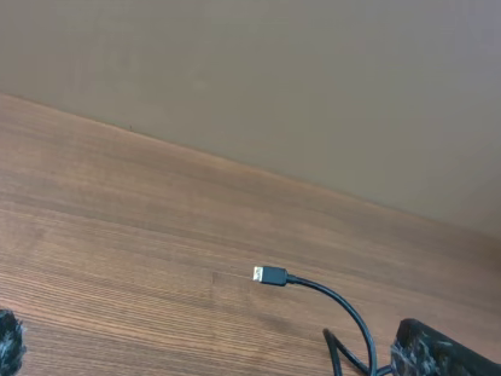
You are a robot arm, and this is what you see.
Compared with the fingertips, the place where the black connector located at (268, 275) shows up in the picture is higher.
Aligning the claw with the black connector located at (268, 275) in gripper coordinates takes 5 cm to the right and 14 cm down.
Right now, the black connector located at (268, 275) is 26 cm from the gripper tips.
